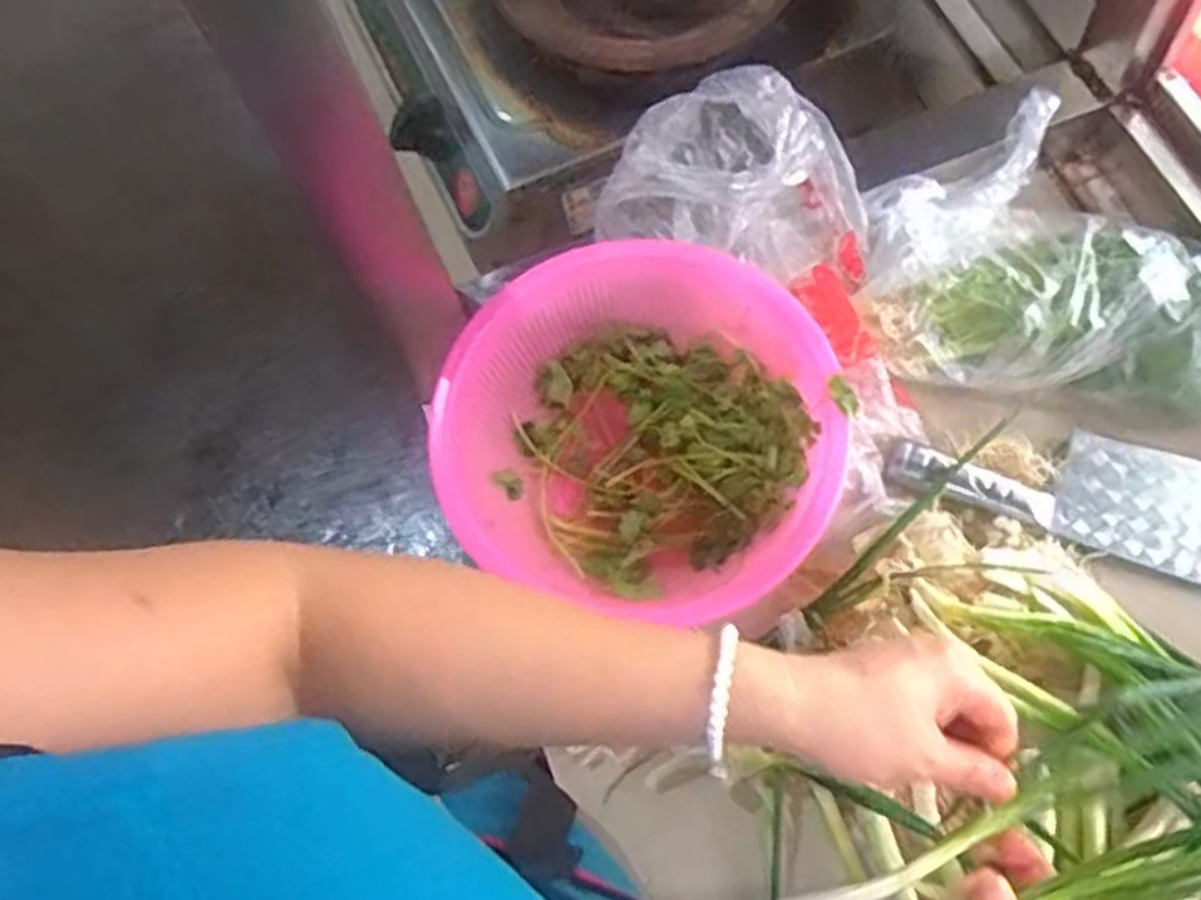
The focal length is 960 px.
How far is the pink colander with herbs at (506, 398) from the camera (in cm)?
60.6
